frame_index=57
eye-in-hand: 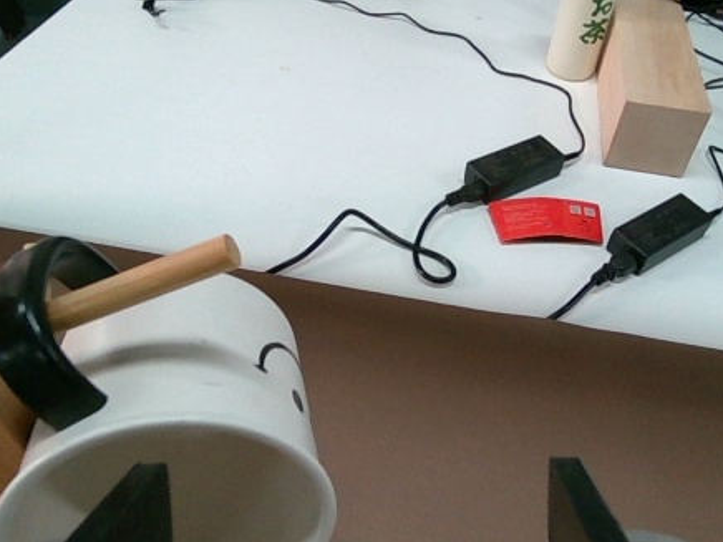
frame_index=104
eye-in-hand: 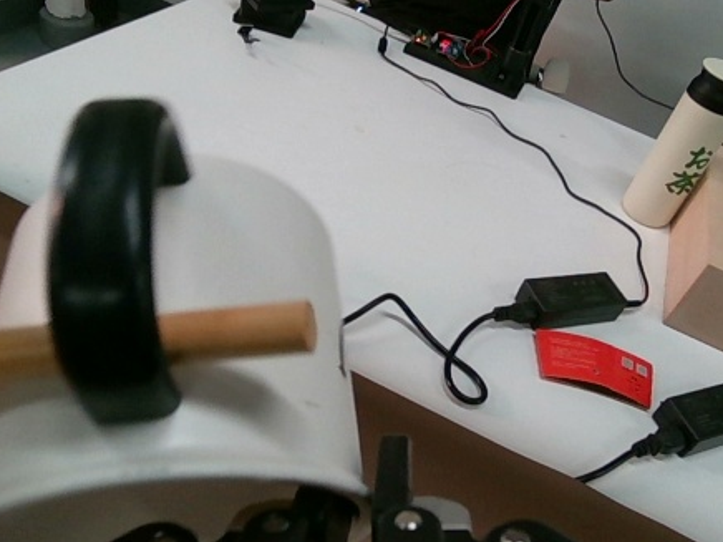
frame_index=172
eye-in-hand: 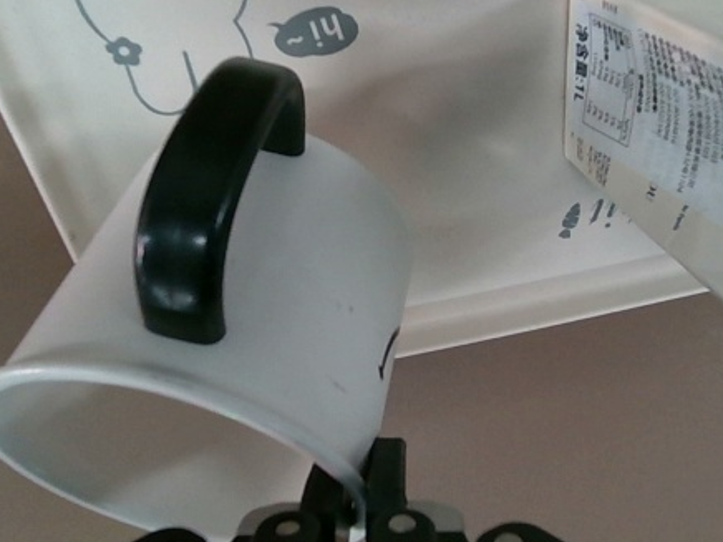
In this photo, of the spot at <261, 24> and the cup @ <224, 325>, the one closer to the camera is the cup @ <224, 325>.
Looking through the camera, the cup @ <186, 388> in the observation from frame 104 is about 0.115 m away.
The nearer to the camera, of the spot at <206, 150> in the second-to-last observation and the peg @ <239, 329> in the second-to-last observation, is the peg @ <239, 329> in the second-to-last observation.
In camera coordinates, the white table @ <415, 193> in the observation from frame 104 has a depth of 0.745 m.
